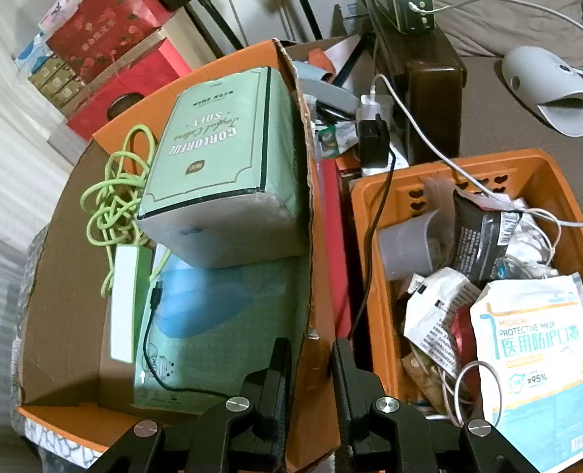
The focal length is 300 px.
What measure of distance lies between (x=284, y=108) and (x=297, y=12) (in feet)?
3.15

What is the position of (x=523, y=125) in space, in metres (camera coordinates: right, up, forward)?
(0.407, 0.215, 0.399)

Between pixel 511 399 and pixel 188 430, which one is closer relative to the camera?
pixel 188 430

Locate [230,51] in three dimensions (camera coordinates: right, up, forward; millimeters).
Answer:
(-212, 636, 884)

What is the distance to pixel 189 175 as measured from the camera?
0.16 metres

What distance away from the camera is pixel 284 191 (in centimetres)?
15.5

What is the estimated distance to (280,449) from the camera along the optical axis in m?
0.06

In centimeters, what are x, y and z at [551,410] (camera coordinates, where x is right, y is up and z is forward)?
(20.4, -13.0, 14.0)

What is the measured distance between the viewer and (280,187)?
153 millimetres

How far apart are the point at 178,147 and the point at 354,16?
753mm

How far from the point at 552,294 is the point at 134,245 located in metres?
0.36

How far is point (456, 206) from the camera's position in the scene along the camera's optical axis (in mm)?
239

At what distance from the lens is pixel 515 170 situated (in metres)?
0.27

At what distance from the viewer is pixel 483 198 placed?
0.763ft

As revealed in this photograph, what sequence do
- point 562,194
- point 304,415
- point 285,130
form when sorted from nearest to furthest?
point 304,415
point 285,130
point 562,194

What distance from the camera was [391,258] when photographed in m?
0.28

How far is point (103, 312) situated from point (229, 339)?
0.573ft

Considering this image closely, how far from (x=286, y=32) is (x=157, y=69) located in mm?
583

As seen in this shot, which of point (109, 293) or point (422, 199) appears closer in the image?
point (109, 293)

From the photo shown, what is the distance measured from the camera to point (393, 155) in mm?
391

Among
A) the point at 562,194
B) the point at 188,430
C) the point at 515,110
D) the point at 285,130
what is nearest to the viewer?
the point at 188,430

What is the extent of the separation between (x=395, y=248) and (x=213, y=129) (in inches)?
7.81
